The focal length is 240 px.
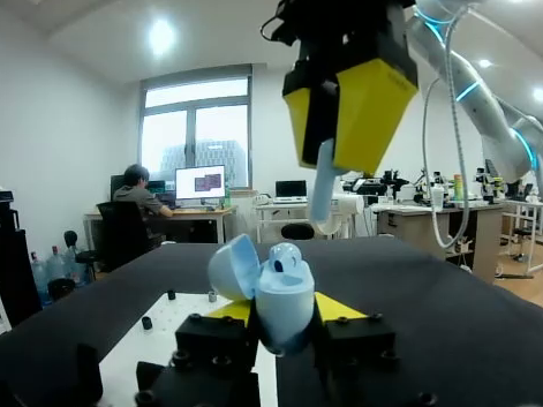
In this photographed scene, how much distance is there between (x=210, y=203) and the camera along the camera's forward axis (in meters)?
2.404

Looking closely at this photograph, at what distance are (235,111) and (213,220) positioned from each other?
1480 millimetres

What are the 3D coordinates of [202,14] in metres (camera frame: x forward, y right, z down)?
(1.617, -0.645, -1.684)

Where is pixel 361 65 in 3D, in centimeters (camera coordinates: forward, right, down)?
(6.6, 2.9, -4.6)

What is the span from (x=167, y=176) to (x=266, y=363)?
123.09 inches

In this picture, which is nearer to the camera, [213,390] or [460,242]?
[213,390]

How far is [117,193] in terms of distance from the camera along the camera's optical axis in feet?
5.828

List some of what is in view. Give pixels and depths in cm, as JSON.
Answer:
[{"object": "case", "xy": [276, 288], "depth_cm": 8.9}]

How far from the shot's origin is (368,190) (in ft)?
5.347

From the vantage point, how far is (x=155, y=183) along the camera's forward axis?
270.8 cm

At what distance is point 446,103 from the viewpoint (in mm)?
2491

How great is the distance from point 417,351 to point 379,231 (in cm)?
167.2

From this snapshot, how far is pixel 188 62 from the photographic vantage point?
2412 millimetres

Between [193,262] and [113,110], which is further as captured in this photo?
[113,110]

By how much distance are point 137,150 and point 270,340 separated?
349.2cm

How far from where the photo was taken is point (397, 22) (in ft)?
0.210

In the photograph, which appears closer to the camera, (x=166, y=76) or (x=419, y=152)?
(x=419, y=152)

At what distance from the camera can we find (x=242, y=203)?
9.000ft
